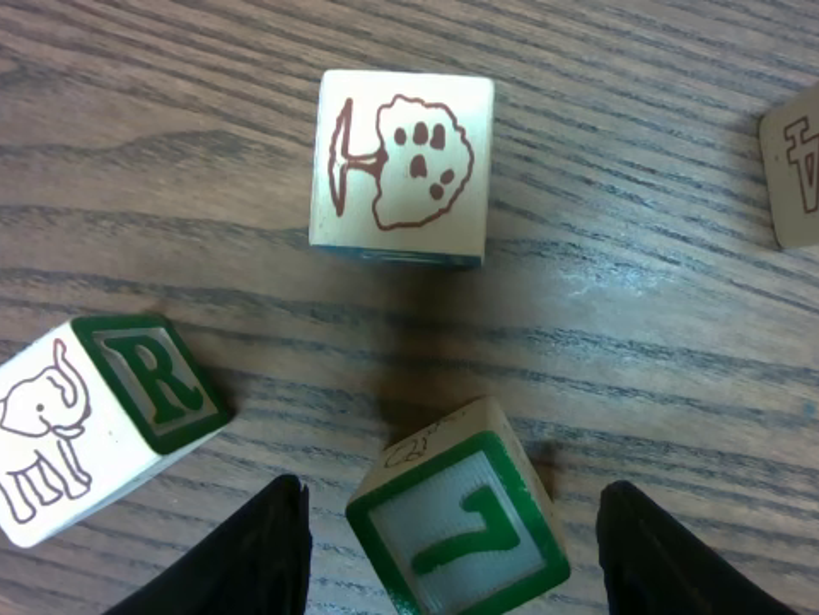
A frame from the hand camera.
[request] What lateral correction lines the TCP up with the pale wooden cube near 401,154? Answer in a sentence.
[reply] I'd say 1.1cm left.
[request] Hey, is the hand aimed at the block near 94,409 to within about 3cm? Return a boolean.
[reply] False
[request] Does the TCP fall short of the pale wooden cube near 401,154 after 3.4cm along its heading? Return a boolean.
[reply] False
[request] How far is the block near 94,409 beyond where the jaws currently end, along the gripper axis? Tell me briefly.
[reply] The block near 94,409: 0.6cm.
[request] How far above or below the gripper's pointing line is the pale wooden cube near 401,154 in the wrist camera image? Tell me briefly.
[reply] Estimate: 5.5cm up.
